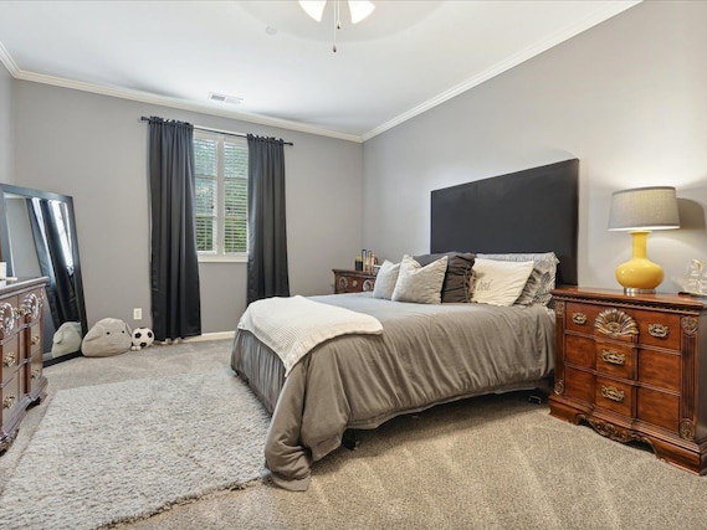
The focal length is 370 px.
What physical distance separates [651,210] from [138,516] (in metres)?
2.76

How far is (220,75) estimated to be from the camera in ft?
11.2

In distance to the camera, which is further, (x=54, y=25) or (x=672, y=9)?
(x=54, y=25)

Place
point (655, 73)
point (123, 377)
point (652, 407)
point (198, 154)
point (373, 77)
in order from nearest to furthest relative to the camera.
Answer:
point (652, 407)
point (655, 73)
point (123, 377)
point (373, 77)
point (198, 154)

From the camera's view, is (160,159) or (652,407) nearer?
(652,407)

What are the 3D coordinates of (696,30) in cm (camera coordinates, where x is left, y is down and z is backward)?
(-190, -131, -211)

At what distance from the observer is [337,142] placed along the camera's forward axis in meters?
5.10

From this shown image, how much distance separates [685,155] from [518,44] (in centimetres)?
146

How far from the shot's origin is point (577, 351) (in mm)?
2228

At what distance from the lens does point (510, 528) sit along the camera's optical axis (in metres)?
1.36

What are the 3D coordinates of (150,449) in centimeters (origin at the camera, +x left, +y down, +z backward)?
(101, 92, -183)

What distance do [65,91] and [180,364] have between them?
2887 millimetres

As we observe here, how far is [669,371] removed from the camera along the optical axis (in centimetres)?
183

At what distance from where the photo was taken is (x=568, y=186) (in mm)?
2722

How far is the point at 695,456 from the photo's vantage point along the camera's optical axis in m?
1.72

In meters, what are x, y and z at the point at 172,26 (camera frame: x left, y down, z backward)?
(1.33, -1.74, -2.68)

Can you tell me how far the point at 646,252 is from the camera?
2.30 metres

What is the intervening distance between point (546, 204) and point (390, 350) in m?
1.82

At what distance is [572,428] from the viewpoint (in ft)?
7.05

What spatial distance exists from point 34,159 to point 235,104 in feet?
6.54

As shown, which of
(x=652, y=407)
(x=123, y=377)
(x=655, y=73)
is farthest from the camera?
(x=123, y=377)

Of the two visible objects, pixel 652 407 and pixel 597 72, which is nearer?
pixel 652 407

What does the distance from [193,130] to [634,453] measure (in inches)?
182
